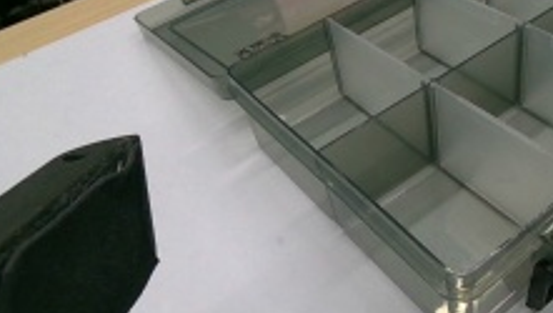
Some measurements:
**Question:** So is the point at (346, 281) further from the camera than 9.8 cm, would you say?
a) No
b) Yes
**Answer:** b

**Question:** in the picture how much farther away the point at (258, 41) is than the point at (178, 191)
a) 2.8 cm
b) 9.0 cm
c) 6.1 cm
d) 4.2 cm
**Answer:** c

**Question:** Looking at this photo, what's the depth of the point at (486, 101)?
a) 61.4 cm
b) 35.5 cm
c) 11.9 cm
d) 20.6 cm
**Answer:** d

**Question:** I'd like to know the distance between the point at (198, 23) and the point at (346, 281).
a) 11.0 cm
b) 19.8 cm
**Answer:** b

